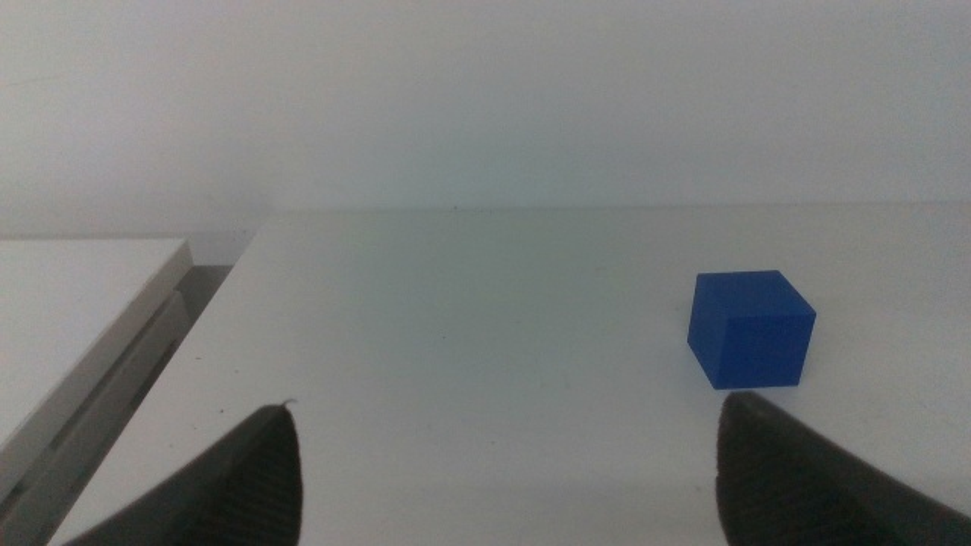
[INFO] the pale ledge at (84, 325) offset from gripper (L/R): 10.8in left
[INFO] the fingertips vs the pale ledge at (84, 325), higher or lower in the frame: lower
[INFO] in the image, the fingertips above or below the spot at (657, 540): above
